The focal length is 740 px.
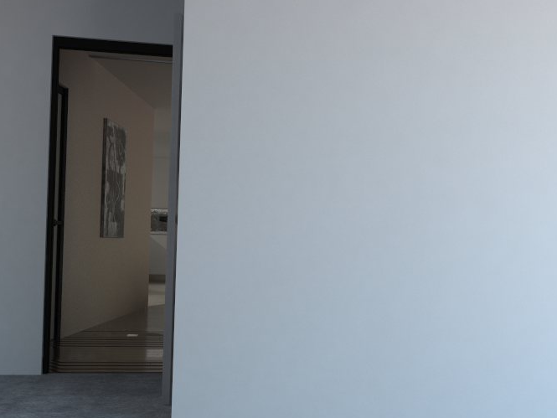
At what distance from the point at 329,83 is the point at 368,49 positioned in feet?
0.75

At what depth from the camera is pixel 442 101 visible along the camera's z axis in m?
3.23

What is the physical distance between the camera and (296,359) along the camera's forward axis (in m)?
3.21

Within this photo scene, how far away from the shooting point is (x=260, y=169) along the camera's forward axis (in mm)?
3259

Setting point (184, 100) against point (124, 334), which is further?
point (124, 334)

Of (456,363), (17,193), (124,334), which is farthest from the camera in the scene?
(124,334)

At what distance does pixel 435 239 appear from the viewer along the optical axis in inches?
126

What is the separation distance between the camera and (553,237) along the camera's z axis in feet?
10.4

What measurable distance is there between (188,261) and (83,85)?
3961mm

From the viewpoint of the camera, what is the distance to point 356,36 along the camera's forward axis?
3.26 metres

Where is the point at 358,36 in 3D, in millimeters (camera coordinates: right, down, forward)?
(358, -759, 3265)

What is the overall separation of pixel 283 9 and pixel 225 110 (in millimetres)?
511

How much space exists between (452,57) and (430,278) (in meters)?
0.98

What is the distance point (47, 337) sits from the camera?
4.65 metres

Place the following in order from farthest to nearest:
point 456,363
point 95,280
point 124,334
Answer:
point 95,280, point 124,334, point 456,363

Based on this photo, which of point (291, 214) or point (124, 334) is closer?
point (291, 214)

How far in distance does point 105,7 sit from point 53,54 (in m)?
0.43

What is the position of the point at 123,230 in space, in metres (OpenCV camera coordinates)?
(-1.66, 0.24, 8.07)

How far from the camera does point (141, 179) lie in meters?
8.97

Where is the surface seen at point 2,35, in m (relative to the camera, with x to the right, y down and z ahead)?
(-1.67, -1.05, 4.67)

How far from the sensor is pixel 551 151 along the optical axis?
3.20 meters

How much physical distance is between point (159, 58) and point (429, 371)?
4571mm

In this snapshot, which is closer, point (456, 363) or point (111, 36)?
point (456, 363)
